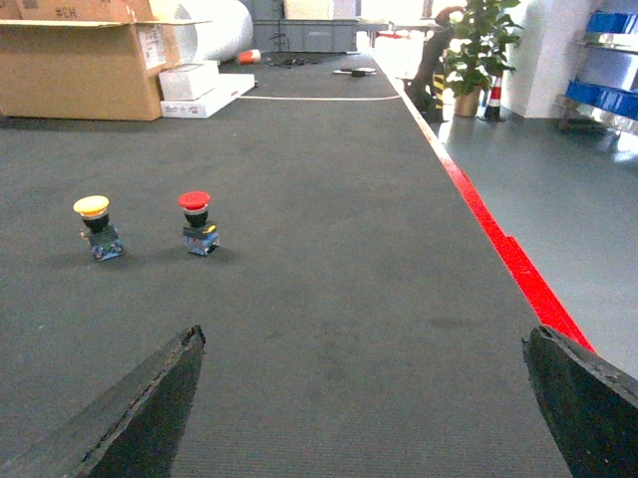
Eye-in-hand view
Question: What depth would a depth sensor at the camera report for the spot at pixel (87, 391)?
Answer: 346 mm

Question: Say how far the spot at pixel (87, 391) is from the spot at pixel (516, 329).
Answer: 415 mm

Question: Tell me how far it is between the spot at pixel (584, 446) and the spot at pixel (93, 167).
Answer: 941 mm

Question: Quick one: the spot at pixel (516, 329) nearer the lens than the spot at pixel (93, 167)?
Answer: Yes

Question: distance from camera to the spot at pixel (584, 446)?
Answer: 84 mm

